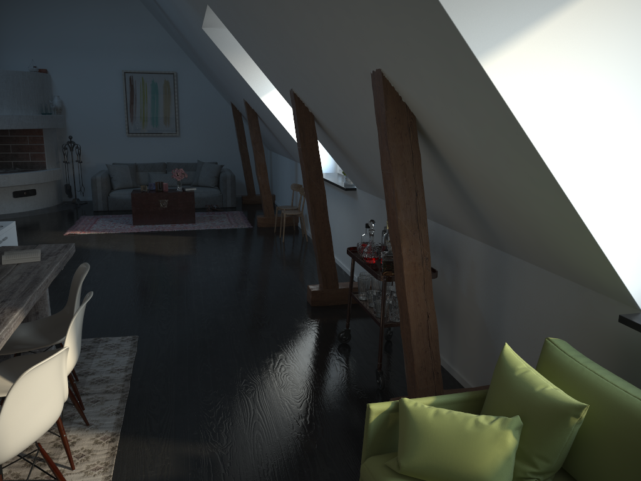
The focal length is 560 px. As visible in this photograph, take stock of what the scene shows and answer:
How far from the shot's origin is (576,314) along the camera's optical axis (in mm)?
2467

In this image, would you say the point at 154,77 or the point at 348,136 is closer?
the point at 348,136

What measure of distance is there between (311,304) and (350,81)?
94.3 inches

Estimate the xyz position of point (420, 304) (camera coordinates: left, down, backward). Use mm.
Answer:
(-507, 321, -2801)

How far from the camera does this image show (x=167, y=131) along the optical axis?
10650mm

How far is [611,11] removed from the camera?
180 centimetres

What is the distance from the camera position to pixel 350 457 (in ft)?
9.09

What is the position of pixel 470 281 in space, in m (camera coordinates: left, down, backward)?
(-0.91, 0.25, -3.38)

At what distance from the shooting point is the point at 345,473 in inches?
104

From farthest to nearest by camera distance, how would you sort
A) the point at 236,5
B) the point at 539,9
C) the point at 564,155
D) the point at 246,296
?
1. the point at 246,296
2. the point at 236,5
3. the point at 564,155
4. the point at 539,9

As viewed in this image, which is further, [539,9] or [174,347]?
[174,347]

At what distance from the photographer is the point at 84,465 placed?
268cm

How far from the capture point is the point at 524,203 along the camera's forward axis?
227cm

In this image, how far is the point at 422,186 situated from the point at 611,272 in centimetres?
92

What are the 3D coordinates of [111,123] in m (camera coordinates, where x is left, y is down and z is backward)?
(3.92, -2.19, -10.41)

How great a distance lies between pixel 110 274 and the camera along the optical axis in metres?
5.85

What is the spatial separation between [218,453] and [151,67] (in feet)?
29.9

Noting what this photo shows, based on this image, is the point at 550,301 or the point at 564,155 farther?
the point at 550,301

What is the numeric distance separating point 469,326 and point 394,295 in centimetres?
52

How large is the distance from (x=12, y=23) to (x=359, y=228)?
8.01 metres

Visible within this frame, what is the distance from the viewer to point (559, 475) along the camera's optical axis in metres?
1.94

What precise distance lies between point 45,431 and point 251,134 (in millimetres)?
6279

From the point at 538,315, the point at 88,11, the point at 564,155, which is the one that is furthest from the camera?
the point at 88,11
